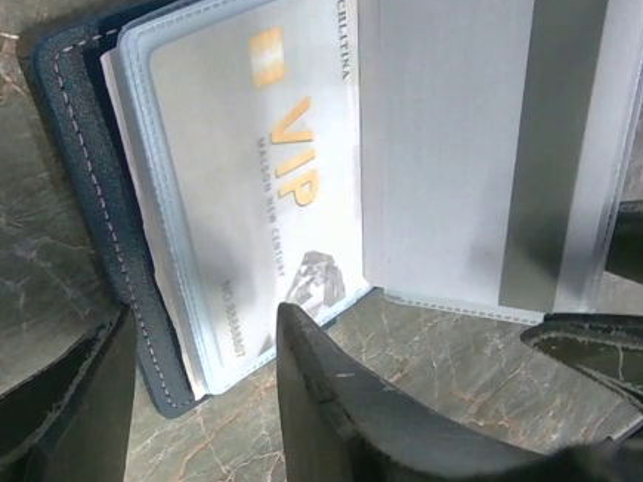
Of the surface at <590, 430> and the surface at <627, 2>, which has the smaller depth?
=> the surface at <627, 2>
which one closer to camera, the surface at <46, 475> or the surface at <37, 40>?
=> the surface at <46, 475>
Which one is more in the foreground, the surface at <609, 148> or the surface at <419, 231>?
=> the surface at <609, 148>
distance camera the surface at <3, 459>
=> 62 millimetres
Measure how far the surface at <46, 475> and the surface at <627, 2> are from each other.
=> 127 millimetres
